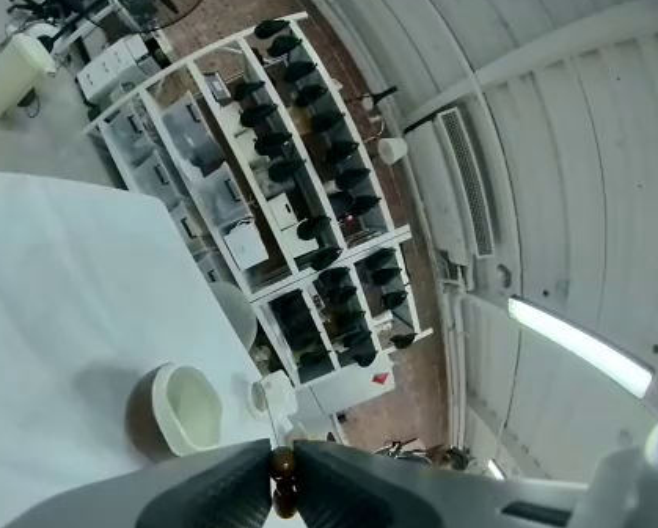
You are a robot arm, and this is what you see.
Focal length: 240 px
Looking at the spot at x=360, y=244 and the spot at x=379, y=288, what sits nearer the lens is the spot at x=360, y=244.
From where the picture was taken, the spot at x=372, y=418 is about 3.23 m away.
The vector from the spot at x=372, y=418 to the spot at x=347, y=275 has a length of 2.63 m.
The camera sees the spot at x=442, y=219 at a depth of 2.52 m.
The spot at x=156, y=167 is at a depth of 1.57 m.
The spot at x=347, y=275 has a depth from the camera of 2.02 m.
